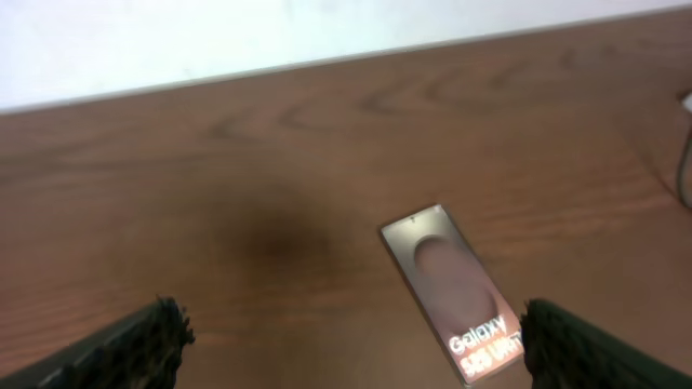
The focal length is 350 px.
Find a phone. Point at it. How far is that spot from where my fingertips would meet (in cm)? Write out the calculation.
Where the fingertips would meet: pixel (345, 319), depth ≈ 9.5 cm
Phone: pixel (471, 318), depth ≈ 32.4 cm
Ahead = object depth − fingertip depth = 32.4 − 9.5 = 22.9 cm
Right of the fingertips ≈ 11.5 cm
Down from the fingertips ≈ 8.1 cm
Straight-line distance = √(ahead² + right² + down²) = √(22.9² + 11.5² + 8.1²) = 26.9 cm
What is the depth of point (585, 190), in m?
0.412
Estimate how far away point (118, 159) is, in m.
0.402
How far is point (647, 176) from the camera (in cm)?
42.8
